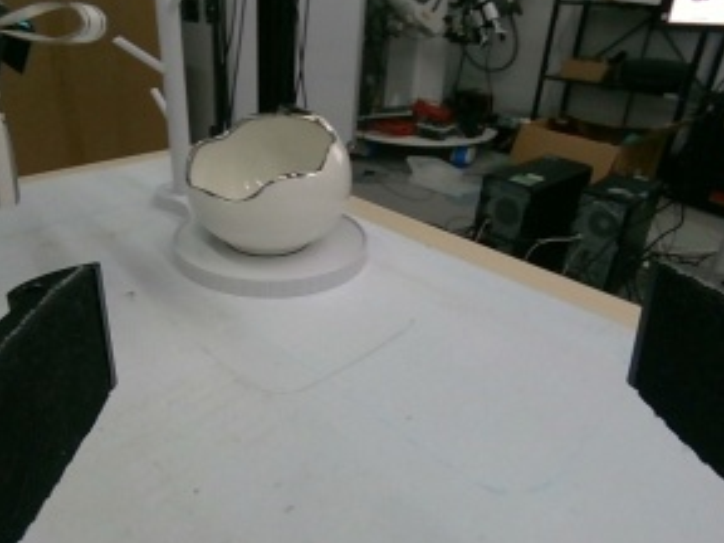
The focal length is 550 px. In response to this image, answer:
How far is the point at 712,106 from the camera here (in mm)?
2456

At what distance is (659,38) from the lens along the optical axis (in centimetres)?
272.3

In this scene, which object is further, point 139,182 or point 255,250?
point 139,182

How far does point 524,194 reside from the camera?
1611mm

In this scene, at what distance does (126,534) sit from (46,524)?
3.7cm

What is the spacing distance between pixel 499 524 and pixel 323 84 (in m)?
2.445

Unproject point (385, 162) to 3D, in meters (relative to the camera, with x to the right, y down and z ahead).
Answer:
(0.118, -0.583, 2.920)

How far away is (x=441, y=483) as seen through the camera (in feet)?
0.899

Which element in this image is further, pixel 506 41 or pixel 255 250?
pixel 506 41

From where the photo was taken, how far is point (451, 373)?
351 mm

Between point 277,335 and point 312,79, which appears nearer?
point 277,335

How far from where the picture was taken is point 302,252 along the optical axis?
45.0 cm

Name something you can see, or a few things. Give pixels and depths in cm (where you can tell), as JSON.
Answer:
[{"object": "white egg-shaped bowl", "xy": [270, 192], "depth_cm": 38.2}, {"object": "strap", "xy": [61, 21]}]

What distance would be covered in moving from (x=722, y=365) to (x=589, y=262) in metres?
1.763

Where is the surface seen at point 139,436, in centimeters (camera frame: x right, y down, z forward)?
(-11.6, 8.6, 27.5)

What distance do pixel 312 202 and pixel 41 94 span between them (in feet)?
4.693

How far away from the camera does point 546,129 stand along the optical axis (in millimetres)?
2482

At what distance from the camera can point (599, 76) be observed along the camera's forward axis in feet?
8.997
